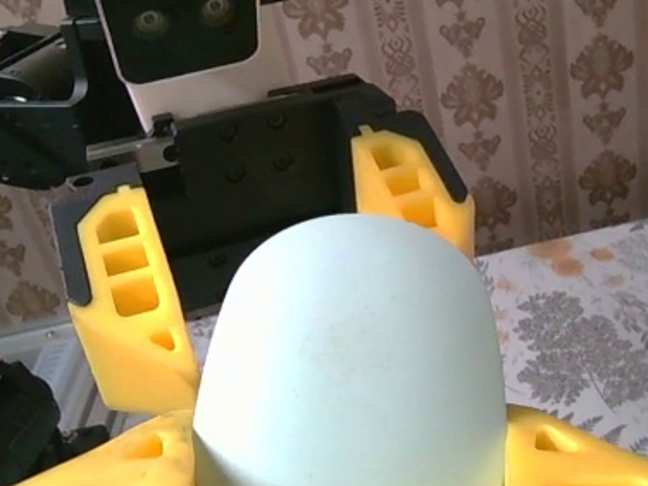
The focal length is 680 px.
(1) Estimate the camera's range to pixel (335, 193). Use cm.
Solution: I'd estimate 22.9 centimetres.
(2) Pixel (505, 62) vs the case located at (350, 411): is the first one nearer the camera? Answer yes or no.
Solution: No
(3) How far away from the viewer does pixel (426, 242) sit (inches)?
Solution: Depth: 4.0 inches.
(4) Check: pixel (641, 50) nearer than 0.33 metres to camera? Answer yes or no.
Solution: No
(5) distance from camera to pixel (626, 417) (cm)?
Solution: Its depth is about 51.5 centimetres.
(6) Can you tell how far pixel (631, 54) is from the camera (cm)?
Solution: Somewhere near 70.1 centimetres.
